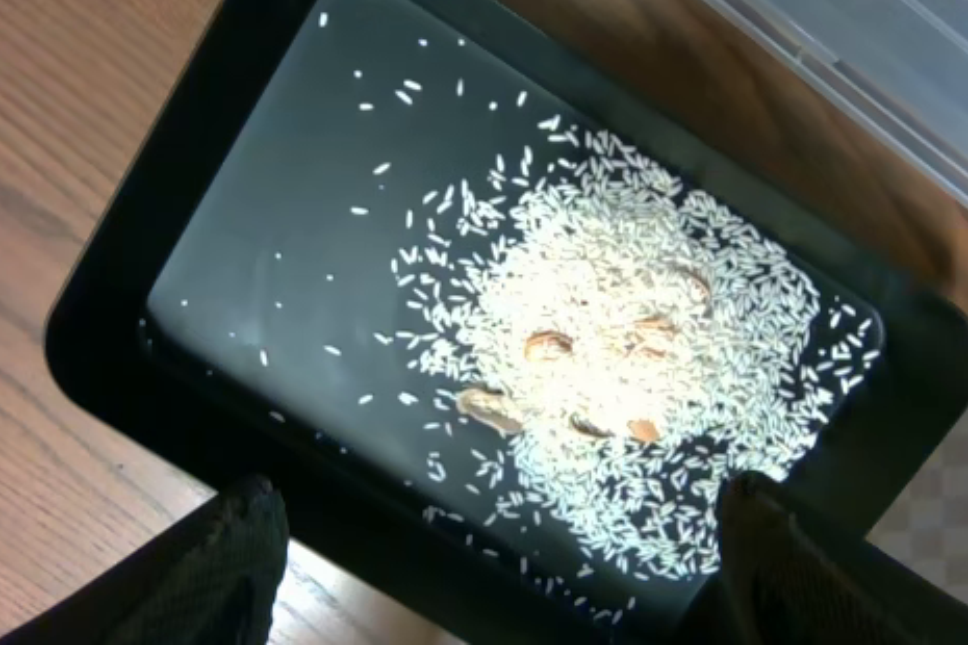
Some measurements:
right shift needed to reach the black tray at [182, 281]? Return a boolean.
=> false
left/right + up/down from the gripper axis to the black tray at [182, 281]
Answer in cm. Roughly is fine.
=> It's 12 cm left and 5 cm down in the gripper's frame.
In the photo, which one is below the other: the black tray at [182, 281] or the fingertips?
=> The fingertips appear below the black tray at [182, 281] in the photo.
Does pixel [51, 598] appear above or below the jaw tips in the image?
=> In the image, pixel [51, 598] is below the jaw tips.
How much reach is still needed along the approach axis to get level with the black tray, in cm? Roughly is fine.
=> 16 cm or so.
